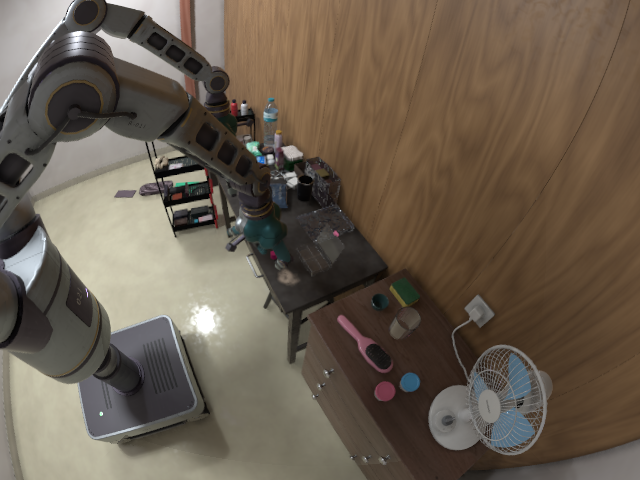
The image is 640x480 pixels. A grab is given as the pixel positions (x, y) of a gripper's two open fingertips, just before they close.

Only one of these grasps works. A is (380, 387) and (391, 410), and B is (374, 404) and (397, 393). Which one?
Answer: B

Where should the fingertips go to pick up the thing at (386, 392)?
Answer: [[375, 382], [389, 403]]

